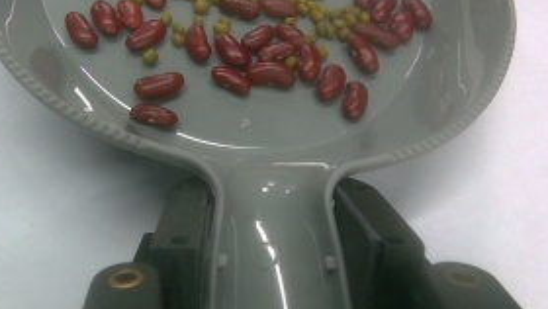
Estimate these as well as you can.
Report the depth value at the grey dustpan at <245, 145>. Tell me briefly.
Roughly 0.132 metres.
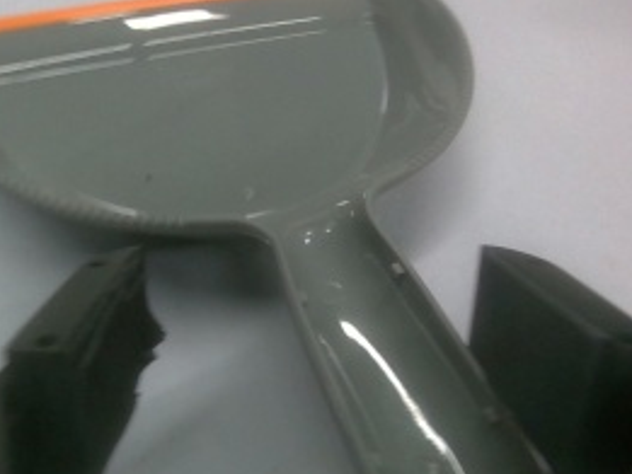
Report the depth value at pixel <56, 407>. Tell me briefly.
Roughly 0.063 metres.
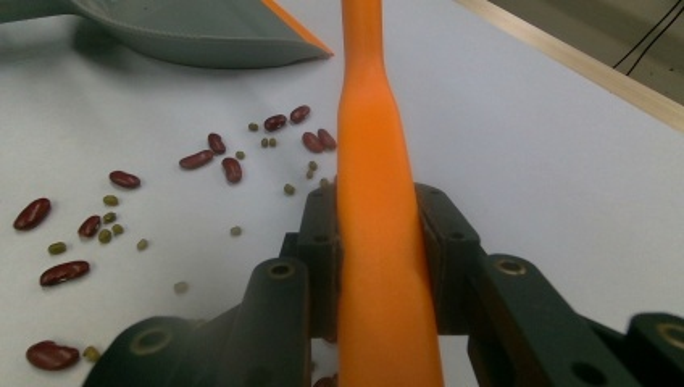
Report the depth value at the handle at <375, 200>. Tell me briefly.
Roughly 0.087 metres.
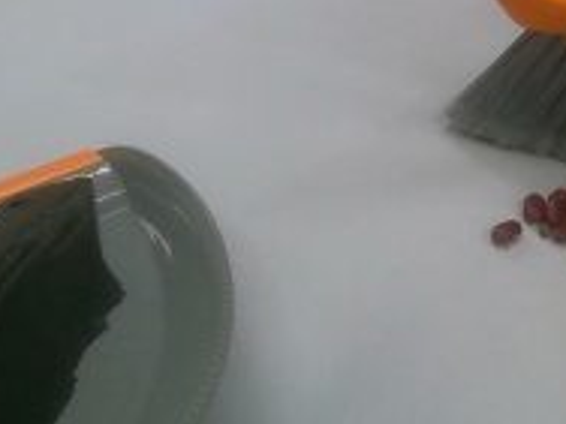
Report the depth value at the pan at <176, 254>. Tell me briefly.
Roughly 0.220 metres.
